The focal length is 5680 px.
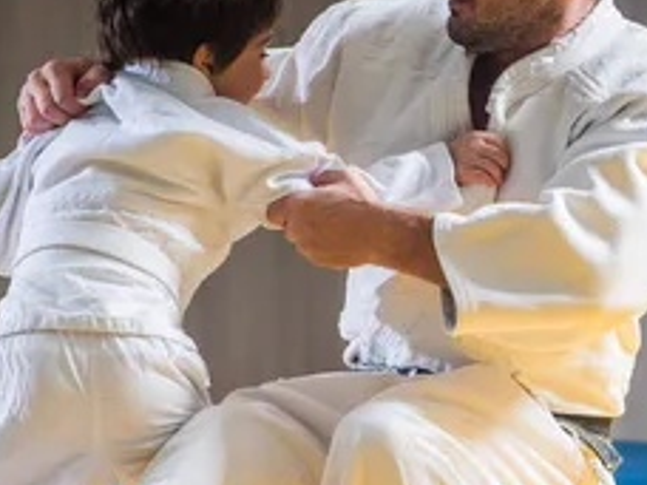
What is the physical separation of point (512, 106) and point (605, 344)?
41 cm

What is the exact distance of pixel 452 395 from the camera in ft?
23.9

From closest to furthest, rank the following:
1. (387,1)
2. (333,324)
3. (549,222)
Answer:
1. (549,222)
2. (387,1)
3. (333,324)

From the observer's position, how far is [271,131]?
751cm

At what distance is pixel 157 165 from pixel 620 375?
71cm

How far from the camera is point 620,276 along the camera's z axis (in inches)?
278

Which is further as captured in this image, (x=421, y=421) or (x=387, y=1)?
(x=387, y=1)

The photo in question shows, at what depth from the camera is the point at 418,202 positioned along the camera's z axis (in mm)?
7616

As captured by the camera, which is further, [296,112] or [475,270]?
[296,112]

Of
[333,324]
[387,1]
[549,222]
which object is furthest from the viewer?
[333,324]

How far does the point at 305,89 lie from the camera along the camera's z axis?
27.7 feet

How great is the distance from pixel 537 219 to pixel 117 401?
0.63 meters

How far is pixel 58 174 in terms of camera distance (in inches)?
299

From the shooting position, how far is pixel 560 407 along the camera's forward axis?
7.57 metres

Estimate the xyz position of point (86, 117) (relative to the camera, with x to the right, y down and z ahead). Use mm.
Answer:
(-323, -170, 7744)

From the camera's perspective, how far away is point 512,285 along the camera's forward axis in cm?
701

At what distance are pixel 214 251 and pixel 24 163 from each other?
1.13ft

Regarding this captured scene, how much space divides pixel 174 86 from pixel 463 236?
720 millimetres

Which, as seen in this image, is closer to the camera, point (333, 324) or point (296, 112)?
point (296, 112)

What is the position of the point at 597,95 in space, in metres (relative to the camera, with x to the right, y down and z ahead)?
(0.36, -0.20, 7.56)

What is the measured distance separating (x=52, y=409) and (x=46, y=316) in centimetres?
14

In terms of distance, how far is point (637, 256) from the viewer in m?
7.08

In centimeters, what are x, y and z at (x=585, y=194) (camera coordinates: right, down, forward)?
(33, -6, 710)
